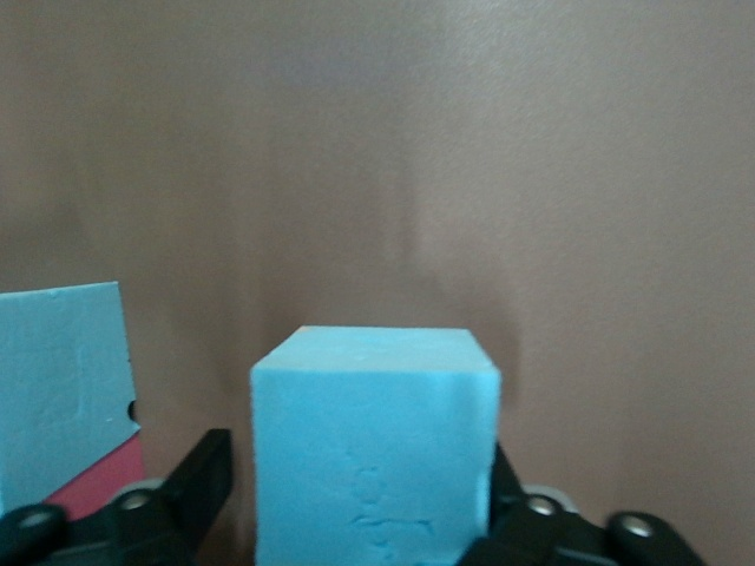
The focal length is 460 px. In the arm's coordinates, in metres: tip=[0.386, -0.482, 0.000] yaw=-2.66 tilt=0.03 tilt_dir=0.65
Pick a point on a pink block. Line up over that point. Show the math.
Pink block: at (92, 488)
Going straight down, the gripper lands at: (352, 460)
Gap right in the picture ~ -0.084 m
Gap up in the picture ~ -0.001 m
Picture right, in the arm's axes = (cos(yaw), sin(yaw)) = (cos(-2.66), sin(-2.66)) = (-0.886, -0.463)
Picture up, in the arm's axes = (-sin(yaw), cos(yaw)) = (0.463, -0.886)
Move = gap right * picture right + gap up * picture up = -0.084 * (-0.886, -0.463) + (-0.001) * (0.463, -0.886) = (0.074, 0.040) m
Target = tip + move = (0.386, -0.482) + (0.074, 0.040) = (0.460, -0.442) m
Distance to move = sqrt(0.074**2 + 0.040**2) = 0.084 m
Lined up before the move (within 0.02 m)? 0.084 >= 0.02, so no
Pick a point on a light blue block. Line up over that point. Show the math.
Light blue block: at (375, 419)
Going straight down, the gripper lands at: (352, 460)
Gap right in the picture ~ 0.011 m
Gap up in the picture ~ 0.037 m
Picture right, in the arm's axes = (cos(yaw), sin(yaw)) = (cos(-2.66), sin(-2.66)) = (-0.886, -0.463)
Picture up, in the arm's axes = (-sin(yaw), cos(yaw)) = (0.463, -0.886)
Move = gap right * picture right + gap up * picture up = 0.011 * (-0.886, -0.463) + 0.037 * (0.463, -0.886) = (0.007, -0.038) m
Target = tip + move = (0.386, -0.482) + (0.007, -0.038) = (0.393, -0.520) m
Distance to move = sqrt(0.007**2 + (-0.038)**2) = 0.039 m
Lined up before the move (within 0.02 m)? 0.039 >= 0.02, so no
